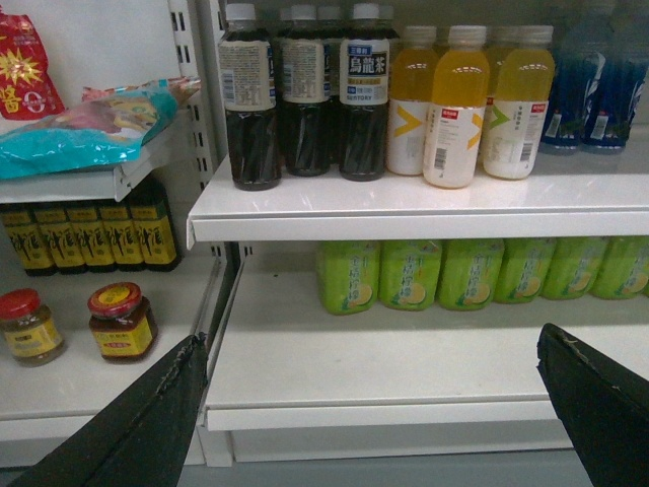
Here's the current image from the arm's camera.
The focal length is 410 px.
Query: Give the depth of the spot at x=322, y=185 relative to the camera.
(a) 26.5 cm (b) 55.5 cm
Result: (b) 55.5 cm
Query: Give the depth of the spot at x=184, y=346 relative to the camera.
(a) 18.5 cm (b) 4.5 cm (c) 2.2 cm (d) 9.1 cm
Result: (d) 9.1 cm
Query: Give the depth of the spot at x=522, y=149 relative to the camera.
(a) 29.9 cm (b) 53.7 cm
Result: (b) 53.7 cm
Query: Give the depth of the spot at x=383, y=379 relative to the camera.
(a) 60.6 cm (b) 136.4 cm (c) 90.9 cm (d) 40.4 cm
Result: (a) 60.6 cm
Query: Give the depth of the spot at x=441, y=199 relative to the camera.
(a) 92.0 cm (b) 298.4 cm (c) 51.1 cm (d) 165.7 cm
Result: (c) 51.1 cm
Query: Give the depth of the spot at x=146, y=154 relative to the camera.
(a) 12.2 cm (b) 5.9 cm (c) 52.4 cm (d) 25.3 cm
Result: (c) 52.4 cm
